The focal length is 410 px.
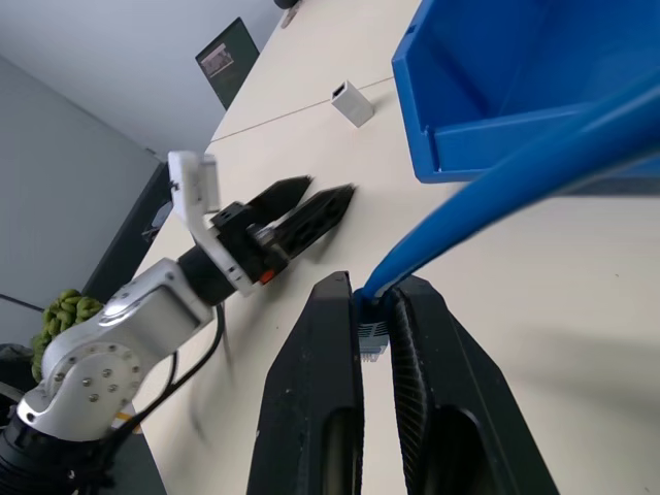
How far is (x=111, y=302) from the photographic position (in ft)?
0.911

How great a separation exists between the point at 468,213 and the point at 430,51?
0.175m

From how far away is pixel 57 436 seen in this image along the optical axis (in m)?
0.252

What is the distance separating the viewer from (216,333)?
1.159 ft

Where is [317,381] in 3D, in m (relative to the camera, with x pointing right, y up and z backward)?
(-0.001, -0.020, -0.061)

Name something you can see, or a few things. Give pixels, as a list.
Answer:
- blue cable (515, 165)

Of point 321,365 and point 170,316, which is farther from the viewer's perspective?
point 170,316

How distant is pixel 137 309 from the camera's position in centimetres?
26.5

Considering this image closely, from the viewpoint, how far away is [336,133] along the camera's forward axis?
1.235 ft

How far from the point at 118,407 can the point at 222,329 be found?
0.336 ft

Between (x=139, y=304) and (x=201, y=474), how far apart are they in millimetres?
124

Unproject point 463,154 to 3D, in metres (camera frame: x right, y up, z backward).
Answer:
(0.064, 0.043, -0.189)

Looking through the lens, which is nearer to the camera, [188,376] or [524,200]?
[524,200]

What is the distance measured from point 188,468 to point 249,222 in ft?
0.599

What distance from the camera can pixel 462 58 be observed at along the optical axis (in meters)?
0.212

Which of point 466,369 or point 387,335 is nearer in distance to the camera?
point 466,369

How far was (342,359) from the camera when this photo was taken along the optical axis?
65 millimetres

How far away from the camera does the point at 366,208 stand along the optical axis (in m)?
0.291
